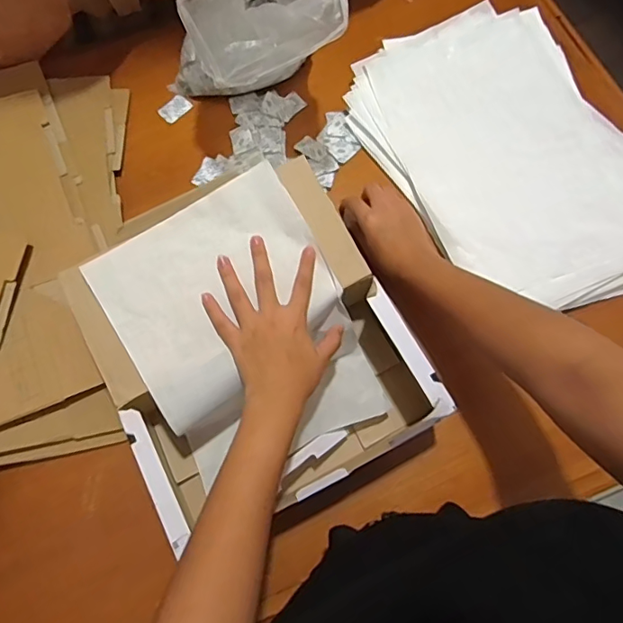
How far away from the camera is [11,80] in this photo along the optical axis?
2.110 feet

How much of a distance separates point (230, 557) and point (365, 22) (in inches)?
27.11

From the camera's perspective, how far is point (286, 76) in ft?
2.17

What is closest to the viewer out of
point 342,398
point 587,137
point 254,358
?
point 254,358

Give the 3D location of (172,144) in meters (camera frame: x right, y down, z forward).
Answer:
(-0.189, -0.225, 0.664)

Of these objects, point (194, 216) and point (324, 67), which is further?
point (324, 67)

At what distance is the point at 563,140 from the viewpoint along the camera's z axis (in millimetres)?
643

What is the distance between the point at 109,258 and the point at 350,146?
342 mm

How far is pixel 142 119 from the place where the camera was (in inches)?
26.32

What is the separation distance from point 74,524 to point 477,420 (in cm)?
44.9

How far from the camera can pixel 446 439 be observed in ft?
1.90

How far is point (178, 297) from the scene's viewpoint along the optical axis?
498 mm

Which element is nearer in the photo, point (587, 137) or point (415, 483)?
point (415, 483)

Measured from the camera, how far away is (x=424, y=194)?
63.1 cm

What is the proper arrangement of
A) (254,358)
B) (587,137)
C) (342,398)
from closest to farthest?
(254,358) → (342,398) → (587,137)

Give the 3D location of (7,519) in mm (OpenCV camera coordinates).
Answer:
(-331, 223, 560)

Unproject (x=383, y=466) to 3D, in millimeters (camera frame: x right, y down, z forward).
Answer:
(74, 165, 580)

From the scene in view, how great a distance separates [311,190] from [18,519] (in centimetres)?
47.2

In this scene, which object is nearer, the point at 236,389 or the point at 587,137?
the point at 236,389

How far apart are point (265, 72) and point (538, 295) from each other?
0.38 meters

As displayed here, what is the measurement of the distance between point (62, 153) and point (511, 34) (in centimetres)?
61.0

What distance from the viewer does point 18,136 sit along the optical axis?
24.18 inches

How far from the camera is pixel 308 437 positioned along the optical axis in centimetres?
55.0
